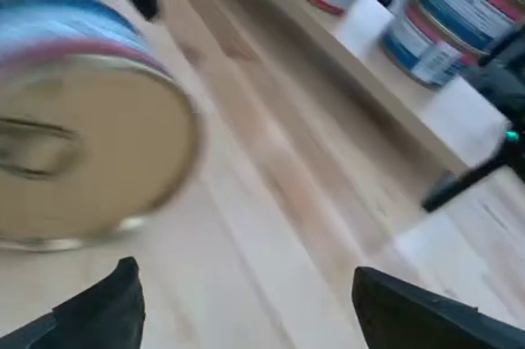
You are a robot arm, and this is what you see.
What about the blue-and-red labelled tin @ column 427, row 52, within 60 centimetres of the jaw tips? Yes
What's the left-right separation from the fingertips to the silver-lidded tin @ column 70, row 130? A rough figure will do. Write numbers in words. Six centimetres to the left
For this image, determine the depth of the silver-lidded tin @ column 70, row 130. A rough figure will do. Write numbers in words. Twelve centimetres
